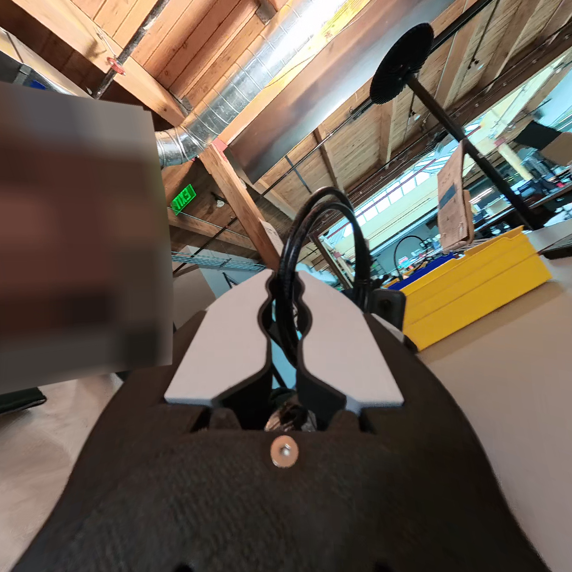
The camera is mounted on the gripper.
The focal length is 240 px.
### At what distance from the camera does the surface at 360,74 appear? Round it.
about 2.1 m

### Which is nearer to us in this shot, the surface at 456,40 or the surface at 241,324?
the surface at 241,324

### How far do you reckon the surface at 14,3 is from the surface at 288,405? Round it.
about 2.8 m

### Does the surface at 14,3 lie farther from the camera than the surface at 288,405?
yes

